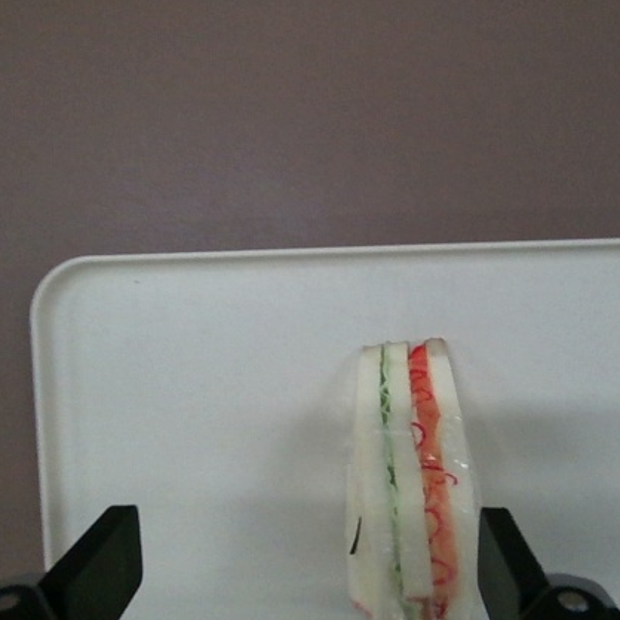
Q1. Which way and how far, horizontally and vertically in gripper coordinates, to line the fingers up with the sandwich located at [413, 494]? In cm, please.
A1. Right: 3.8 cm, then down: 3.8 cm.

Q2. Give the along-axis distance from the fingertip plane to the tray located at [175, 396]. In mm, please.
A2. 160 mm.

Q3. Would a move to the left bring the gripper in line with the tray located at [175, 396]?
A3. Yes.

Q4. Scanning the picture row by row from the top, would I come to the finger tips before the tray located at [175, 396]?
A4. No.

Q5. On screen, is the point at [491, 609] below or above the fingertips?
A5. Below.

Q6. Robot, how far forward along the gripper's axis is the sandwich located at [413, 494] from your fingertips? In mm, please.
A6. 93 mm.

